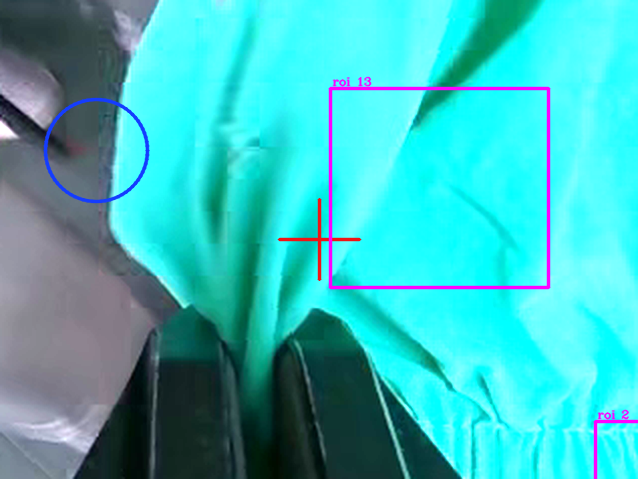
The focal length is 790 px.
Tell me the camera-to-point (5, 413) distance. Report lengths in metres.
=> Roughly 0.332 meters.
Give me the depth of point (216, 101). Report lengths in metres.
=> Approximately 0.082 meters.
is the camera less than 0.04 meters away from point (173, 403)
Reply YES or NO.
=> NO.
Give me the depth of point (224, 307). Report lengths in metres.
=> Somewhere near 0.080 meters.
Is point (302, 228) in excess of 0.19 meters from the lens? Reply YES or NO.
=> NO.
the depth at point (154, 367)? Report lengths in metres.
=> Roughly 0.074 meters from the viewpoint.
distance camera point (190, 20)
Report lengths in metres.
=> Somewhere near 0.084 meters.
